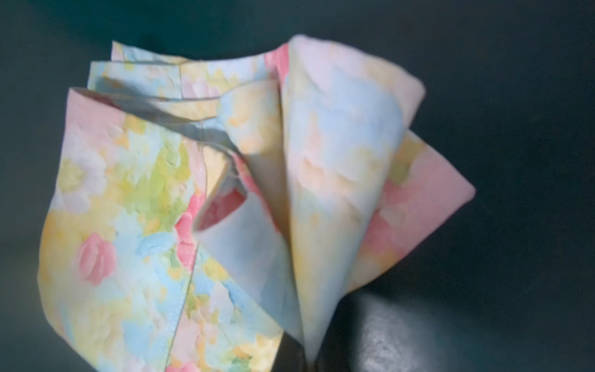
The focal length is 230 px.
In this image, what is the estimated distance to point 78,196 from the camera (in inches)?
6.17

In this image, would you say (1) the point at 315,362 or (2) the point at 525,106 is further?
(2) the point at 525,106

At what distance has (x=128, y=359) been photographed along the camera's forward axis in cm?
14.5

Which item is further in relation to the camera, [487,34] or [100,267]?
[100,267]

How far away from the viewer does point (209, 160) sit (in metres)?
0.11

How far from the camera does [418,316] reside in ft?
0.37

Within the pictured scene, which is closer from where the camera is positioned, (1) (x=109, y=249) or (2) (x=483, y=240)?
(2) (x=483, y=240)

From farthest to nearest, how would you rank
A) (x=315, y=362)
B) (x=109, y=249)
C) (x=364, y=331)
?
(x=109, y=249), (x=364, y=331), (x=315, y=362)

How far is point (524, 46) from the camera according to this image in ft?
0.31

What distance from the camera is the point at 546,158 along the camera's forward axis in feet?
0.30

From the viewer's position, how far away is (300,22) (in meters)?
0.13

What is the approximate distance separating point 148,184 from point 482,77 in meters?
0.18

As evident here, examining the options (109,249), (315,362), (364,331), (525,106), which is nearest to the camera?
(315,362)

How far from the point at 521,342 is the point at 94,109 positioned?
0.830 feet

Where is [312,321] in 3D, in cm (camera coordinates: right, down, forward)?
(0.6, 4.4, 8.1)

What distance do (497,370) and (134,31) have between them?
0.30 metres

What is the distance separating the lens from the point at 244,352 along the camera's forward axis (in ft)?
0.40

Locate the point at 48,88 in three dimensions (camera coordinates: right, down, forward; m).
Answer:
(-0.236, -0.086, 0.225)

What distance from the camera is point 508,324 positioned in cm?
9.9

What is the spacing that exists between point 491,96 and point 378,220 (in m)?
0.07

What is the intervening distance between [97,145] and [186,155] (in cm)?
7.1

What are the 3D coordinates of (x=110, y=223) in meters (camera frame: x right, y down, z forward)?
(-0.117, 0.022, 0.149)

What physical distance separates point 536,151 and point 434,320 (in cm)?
8.4
